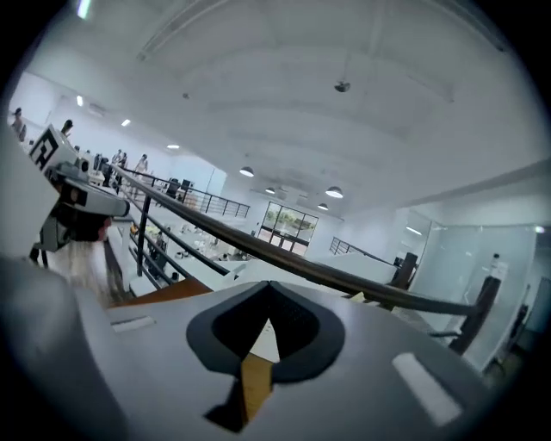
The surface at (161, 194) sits 0.81 m from the camera.
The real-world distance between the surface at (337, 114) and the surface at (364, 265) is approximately 3.06 m.
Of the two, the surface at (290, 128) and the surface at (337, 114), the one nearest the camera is the surface at (337, 114).
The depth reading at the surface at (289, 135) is 3.60 m.
